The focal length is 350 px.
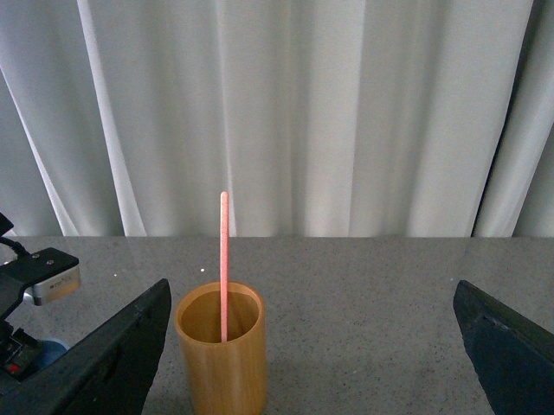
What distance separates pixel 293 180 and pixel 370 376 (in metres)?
0.343

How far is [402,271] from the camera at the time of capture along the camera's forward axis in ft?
1.800

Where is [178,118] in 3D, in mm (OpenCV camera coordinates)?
(-162, -153, 563)

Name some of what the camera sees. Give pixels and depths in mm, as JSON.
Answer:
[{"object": "holder", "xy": [221, 349], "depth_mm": 277}]

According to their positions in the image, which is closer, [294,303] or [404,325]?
[404,325]

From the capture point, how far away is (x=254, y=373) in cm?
31.3

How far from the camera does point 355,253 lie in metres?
0.594

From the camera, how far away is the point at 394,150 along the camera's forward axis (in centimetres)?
56.4

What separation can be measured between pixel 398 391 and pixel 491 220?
1.296 ft

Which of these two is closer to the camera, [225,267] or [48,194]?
[225,267]

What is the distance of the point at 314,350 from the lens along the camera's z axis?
42.0 cm

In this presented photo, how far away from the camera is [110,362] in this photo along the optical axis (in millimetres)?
70

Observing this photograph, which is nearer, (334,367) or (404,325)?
(334,367)

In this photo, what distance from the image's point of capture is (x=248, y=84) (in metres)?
0.500

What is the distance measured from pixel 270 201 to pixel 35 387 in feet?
1.824

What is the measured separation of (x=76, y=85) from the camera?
54.5cm

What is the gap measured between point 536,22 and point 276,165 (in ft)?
1.374

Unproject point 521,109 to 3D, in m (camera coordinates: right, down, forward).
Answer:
(0.372, -0.157, 0.521)
